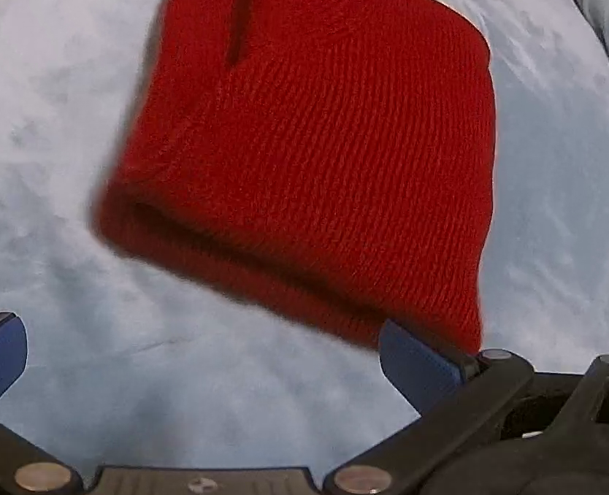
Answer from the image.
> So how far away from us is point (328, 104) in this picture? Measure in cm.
33.5 centimetres
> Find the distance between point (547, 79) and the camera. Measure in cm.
72.1 centimetres
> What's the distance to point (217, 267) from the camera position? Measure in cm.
31.2 centimetres
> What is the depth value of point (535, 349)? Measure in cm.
45.2 centimetres
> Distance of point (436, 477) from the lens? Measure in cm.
6.7 centimetres
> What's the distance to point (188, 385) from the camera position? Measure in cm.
28.8 centimetres
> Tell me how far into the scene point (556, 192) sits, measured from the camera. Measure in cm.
58.4 centimetres
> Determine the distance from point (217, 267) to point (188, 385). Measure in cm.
7.0 centimetres
